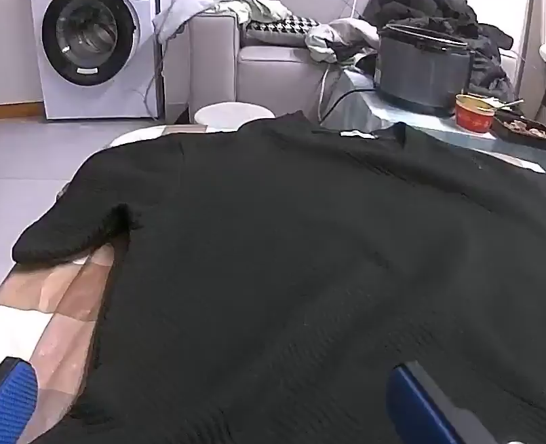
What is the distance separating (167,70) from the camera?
6.769 ft

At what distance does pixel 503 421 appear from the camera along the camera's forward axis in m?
0.266

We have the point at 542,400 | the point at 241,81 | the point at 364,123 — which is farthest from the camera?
the point at 241,81

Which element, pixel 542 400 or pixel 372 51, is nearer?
pixel 542 400

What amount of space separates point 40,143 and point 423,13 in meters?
2.138

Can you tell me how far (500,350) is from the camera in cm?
32.9

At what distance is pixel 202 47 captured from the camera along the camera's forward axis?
5.865 ft

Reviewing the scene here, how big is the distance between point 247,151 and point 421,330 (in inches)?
14.87

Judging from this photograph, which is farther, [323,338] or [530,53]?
[530,53]

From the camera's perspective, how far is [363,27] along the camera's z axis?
173.5 cm

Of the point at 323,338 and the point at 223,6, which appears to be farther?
the point at 223,6

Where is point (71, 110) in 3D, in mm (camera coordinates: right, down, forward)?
(-1136, -662, 2158)

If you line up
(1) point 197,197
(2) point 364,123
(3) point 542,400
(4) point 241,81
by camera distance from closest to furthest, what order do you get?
(3) point 542,400
(1) point 197,197
(2) point 364,123
(4) point 241,81

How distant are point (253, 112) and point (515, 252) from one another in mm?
1466

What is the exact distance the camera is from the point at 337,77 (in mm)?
1804

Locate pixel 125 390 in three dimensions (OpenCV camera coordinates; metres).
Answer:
(-0.102, 0.118, 0.265)

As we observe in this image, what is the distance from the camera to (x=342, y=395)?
282mm

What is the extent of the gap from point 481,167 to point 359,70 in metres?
1.152

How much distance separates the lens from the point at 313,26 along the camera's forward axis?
1967mm

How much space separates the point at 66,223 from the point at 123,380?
0.239 meters

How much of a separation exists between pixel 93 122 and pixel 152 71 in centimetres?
47.6

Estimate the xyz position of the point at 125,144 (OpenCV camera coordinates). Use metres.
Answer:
(-0.229, -0.125, 0.623)

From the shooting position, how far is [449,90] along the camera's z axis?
1227 mm
